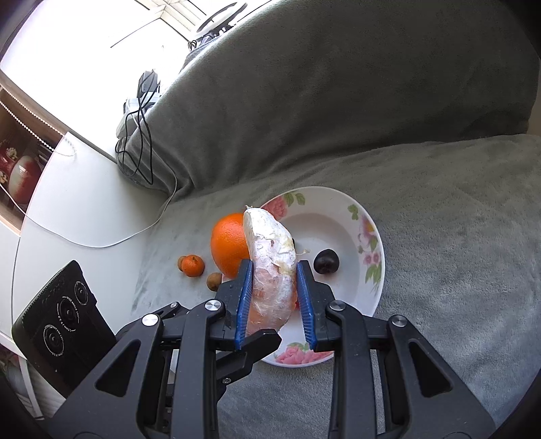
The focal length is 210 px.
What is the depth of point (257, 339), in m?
0.095
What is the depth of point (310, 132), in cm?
24.9
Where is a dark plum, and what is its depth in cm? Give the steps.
Location: (326, 260)
Edges: (313, 261), (339, 261)
Apparent span = 339 - 313 = 26 px
Real span: about 2.4 cm
Distance from the camera = focal length * real span / apparent span = 210 * 2.4 / 26 = 19.4 cm
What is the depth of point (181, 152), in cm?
34.8
